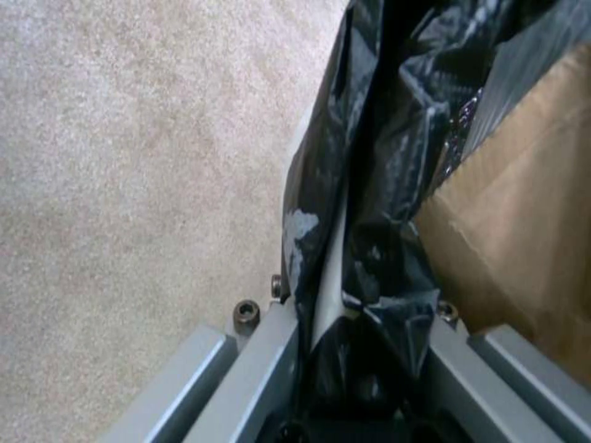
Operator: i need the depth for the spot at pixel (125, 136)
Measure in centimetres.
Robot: Approximately 37.7 centimeters.
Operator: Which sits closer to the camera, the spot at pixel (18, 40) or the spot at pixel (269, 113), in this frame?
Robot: It looks like the spot at pixel (18, 40) is nearer.
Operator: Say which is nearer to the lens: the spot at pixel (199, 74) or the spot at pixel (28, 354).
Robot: That's the spot at pixel (28, 354).
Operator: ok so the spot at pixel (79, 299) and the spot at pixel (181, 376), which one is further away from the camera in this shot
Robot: The spot at pixel (79, 299) is more distant.
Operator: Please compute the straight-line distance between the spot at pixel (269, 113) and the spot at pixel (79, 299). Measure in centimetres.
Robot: My estimate is 37.5 centimeters.
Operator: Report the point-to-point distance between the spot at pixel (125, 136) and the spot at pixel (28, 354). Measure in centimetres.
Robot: 20.2 centimeters
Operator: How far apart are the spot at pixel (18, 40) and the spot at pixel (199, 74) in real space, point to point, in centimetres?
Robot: Looks like 21.0 centimeters.
